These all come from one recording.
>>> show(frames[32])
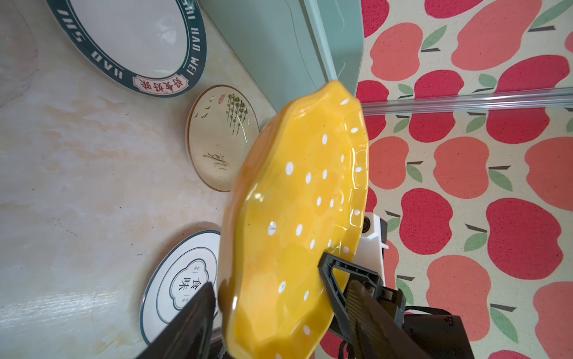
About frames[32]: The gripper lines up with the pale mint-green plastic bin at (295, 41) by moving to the right.
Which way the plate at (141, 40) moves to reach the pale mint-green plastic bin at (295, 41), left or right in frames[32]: right.
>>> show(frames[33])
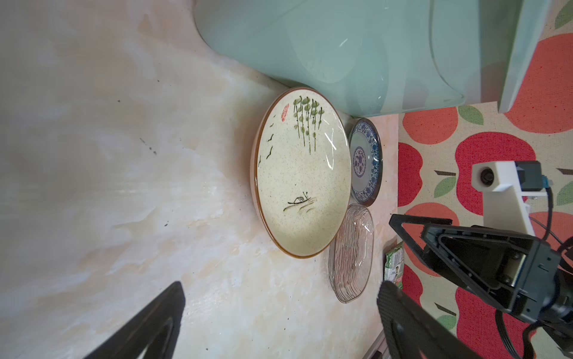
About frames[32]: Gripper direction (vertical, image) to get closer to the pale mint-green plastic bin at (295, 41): up.
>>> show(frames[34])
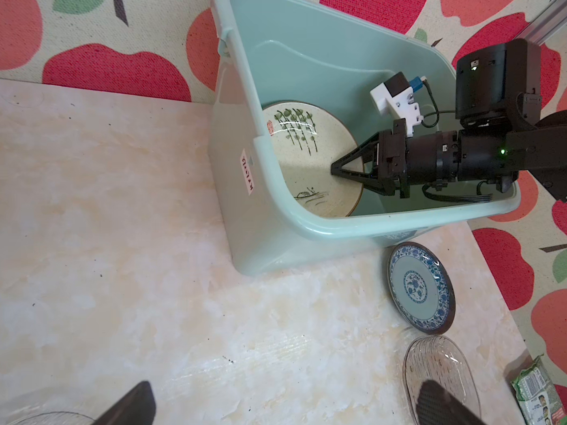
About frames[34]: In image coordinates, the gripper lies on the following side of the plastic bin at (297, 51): left.
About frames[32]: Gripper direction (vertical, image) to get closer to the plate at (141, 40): up.
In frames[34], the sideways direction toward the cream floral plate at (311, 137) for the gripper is right.
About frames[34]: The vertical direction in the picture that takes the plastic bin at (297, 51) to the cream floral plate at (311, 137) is down.
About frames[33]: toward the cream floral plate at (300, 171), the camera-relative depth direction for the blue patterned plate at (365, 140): closer
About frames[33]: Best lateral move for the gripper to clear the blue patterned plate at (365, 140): left.
